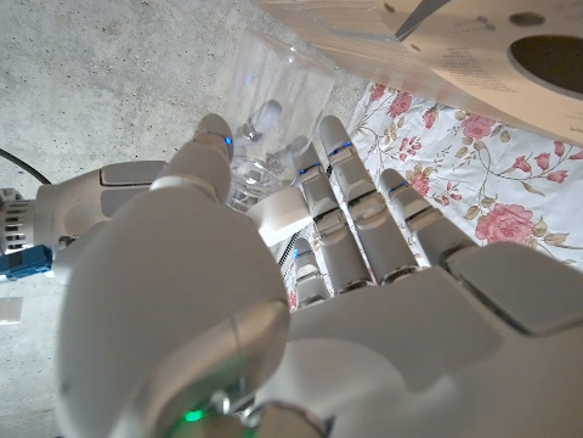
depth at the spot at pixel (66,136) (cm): 62.9
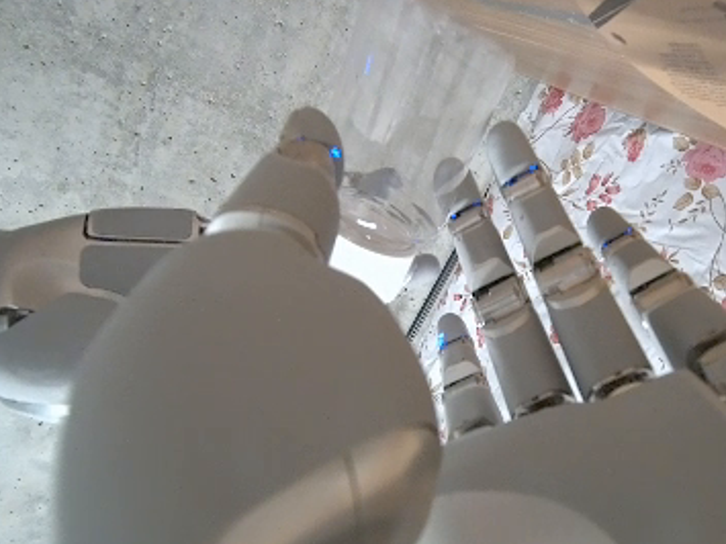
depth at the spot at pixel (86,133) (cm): 70.4
